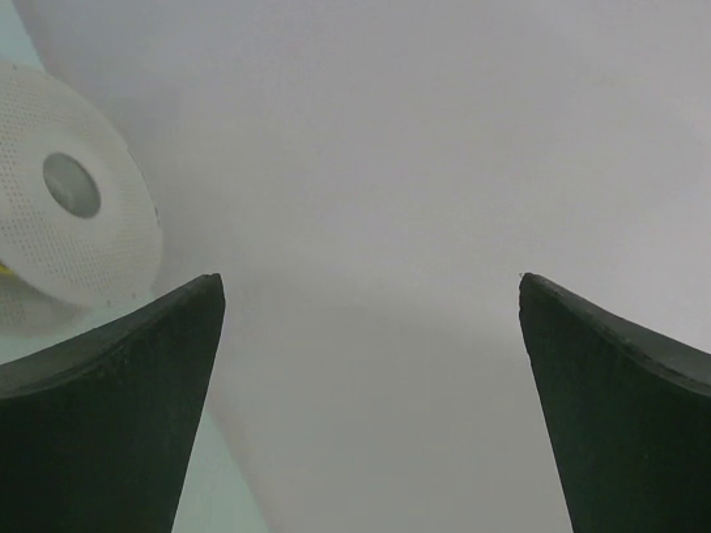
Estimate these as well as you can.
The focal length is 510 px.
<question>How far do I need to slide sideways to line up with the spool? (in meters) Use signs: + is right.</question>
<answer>-0.23</answer>
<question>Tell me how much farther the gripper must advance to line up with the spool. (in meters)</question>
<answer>0.16</answer>
